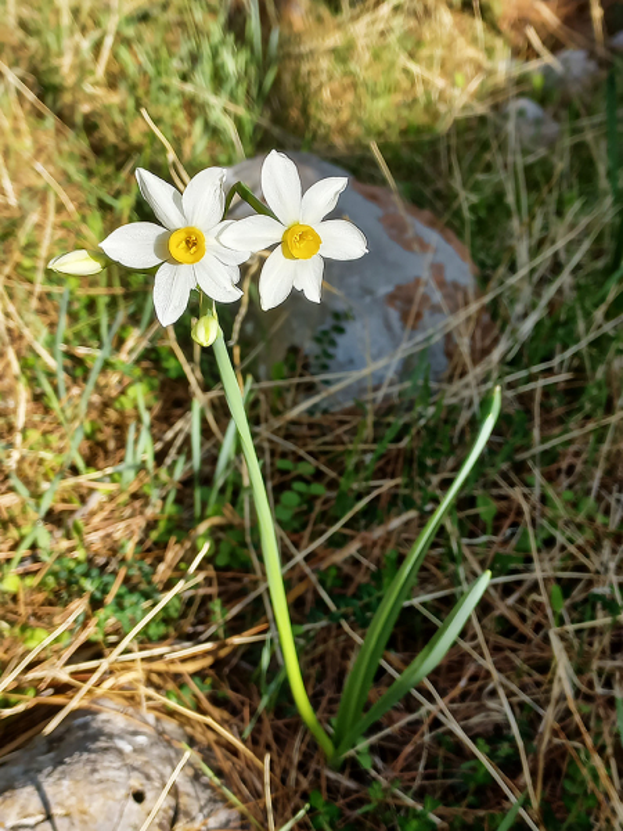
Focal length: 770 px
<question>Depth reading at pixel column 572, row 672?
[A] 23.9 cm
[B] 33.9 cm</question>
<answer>[B]</answer>
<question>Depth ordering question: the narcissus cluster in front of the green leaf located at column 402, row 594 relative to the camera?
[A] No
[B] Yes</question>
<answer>[B]</answer>
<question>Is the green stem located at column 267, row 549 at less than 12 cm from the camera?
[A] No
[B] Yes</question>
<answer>[A]</answer>
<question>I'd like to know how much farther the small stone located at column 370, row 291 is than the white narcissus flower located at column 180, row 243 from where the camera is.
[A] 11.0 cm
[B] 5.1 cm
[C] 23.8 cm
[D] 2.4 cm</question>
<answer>[C]</answer>
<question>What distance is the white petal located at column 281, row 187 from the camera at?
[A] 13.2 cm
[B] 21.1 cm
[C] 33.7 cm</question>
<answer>[B]</answer>
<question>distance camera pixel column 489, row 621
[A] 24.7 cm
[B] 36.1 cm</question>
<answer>[B]</answer>
